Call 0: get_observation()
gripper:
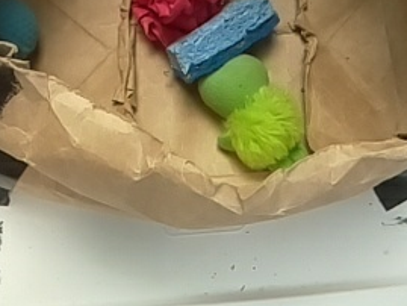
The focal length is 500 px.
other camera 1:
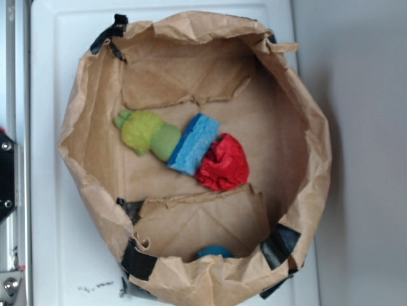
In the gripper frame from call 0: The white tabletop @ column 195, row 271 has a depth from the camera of 11.1 inches.
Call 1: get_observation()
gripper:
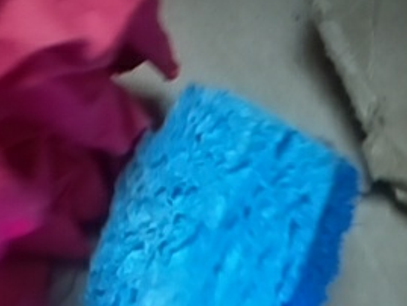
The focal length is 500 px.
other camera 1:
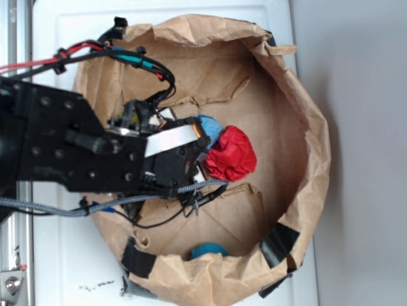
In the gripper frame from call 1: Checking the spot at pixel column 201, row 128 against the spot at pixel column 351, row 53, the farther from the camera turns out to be the spot at pixel column 351, row 53.
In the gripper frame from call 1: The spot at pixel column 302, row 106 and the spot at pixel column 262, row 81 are 0.4 inches apart.
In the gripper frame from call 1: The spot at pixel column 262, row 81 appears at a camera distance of 4.1 inches.
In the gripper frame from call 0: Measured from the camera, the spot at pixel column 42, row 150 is 6.9 inches away.
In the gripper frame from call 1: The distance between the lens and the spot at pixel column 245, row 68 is 4.1 inches.
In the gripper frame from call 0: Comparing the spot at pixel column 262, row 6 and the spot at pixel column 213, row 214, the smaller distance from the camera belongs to the spot at pixel column 213, row 214.
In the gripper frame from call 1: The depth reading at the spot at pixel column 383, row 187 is 3.8 inches.
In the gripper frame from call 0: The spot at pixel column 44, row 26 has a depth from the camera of 11.9 inches.
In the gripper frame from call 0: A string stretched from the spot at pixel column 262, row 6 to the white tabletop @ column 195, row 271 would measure 6.0 inches.
